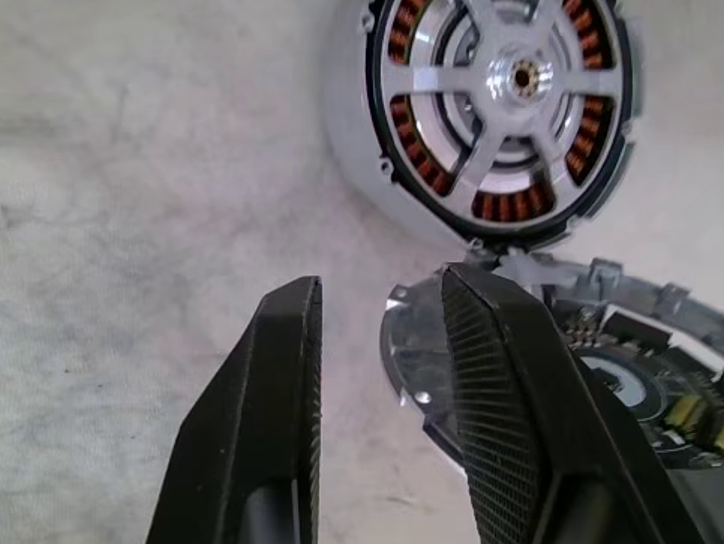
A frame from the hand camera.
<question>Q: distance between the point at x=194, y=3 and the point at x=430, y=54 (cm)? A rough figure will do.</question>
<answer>6 cm</answer>
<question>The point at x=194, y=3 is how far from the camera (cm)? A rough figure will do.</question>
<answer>14 cm</answer>
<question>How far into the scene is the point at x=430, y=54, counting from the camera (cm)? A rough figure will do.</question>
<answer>15 cm</answer>
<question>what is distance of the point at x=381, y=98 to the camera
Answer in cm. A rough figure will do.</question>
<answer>15 cm</answer>
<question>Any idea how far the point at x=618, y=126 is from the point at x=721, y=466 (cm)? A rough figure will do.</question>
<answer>9 cm</answer>
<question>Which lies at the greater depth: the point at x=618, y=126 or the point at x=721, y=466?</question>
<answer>the point at x=618, y=126</answer>
